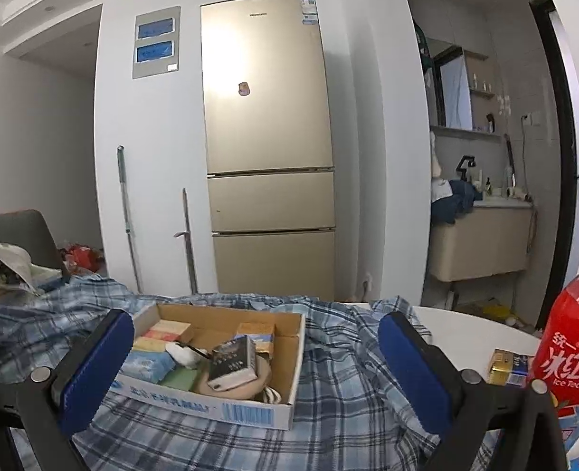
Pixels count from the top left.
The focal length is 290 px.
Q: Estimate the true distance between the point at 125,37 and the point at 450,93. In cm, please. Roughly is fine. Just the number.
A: 229
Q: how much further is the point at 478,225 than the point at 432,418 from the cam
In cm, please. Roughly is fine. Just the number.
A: 121
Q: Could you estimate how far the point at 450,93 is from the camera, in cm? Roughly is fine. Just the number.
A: 165
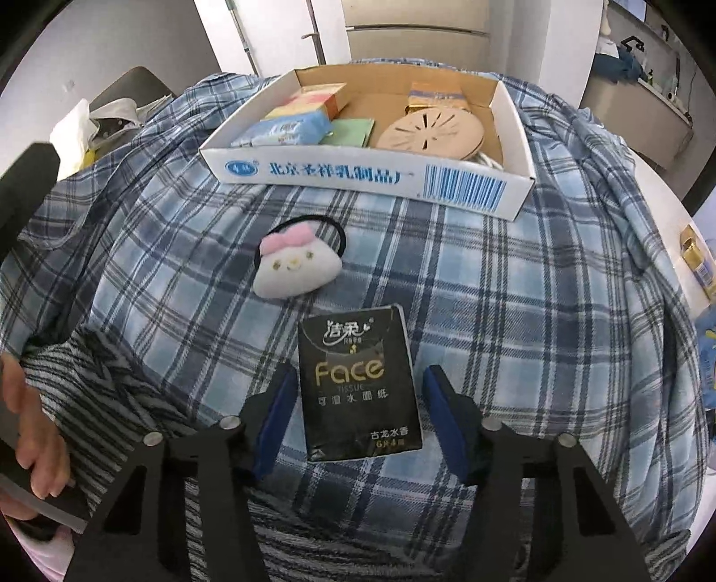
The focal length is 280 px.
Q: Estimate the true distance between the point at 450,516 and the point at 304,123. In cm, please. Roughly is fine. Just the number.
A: 26
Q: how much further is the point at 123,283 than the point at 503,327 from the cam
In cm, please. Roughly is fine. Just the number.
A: 4
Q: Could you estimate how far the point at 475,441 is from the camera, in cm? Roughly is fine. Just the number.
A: 7
